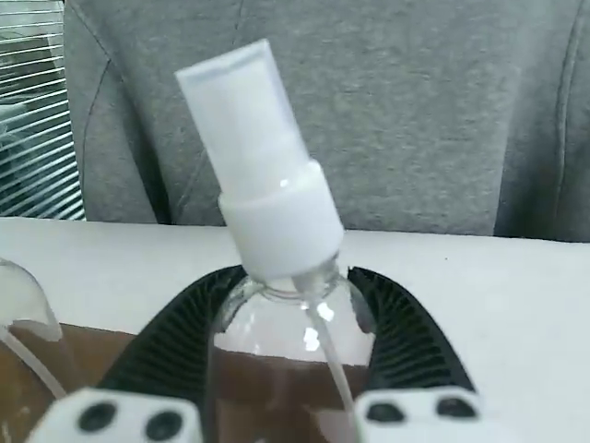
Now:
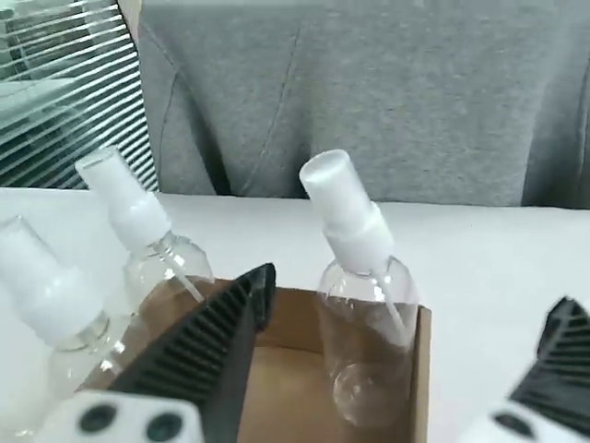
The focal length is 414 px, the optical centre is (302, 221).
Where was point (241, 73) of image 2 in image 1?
[175, 53]
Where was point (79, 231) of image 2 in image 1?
out of view
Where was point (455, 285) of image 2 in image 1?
hidden
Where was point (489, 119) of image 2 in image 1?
[463, 103]
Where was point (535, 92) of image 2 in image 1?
[513, 74]
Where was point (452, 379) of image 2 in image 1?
out of view
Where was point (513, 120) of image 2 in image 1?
[489, 104]
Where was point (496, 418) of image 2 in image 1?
on the gripper
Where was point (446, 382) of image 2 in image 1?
out of view
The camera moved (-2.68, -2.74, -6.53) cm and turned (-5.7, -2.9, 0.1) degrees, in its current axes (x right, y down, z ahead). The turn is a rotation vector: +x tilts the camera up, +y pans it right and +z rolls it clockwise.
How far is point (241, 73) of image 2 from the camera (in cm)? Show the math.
Match in image 1: (175, 53)
Lens distortion: small
With the camera's turn undone = (175, 53) rotated by (5.7, 2.9, -0.1) degrees = (192, 6)
Shift in y = 6 - 73 = -67 px
Pixels from centre = 6 - 221 = -215 px
Depth = (focal length * move down - pixels from centre * move ahead) / shift = (414 * (-2.74) - (-215) * (-6.53)) / (-67) = (-1134.36 - 1403.95) / (-67) = -2538.31 / (-67) = 37.9 cm
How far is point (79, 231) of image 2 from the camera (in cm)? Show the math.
Match in image 1: out of view, so can't triangulate
Estimated depth: about 39.6 cm
